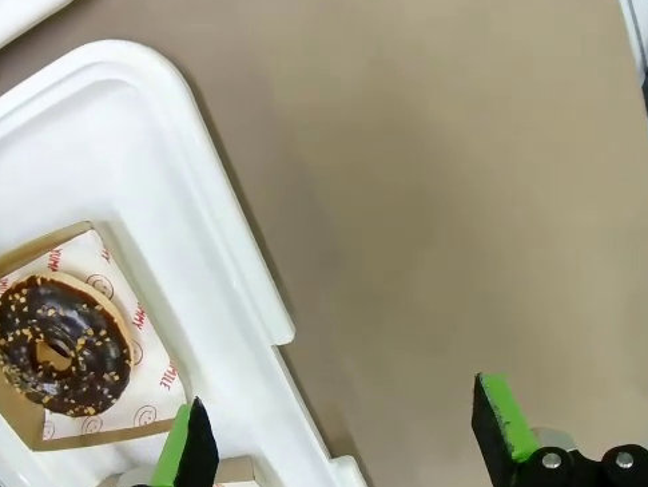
Query: How far from the camera would you say the spot at 432,299 is? Use millimeters. Format: JSON
Result: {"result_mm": 233}
Query: Say the depth of the spot at 291,10. Use millimeters. Format: JSON
Result: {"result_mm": 178}
Query: Which object, the spot at 63,452 or the spot at 342,52, has more distance to the camera? Format: JSON
Result: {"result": "spot at 63,452"}
Query: Need depth of the spot at 493,66 from the camera. Use millimeters. Format: JSON
Result: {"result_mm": 196}
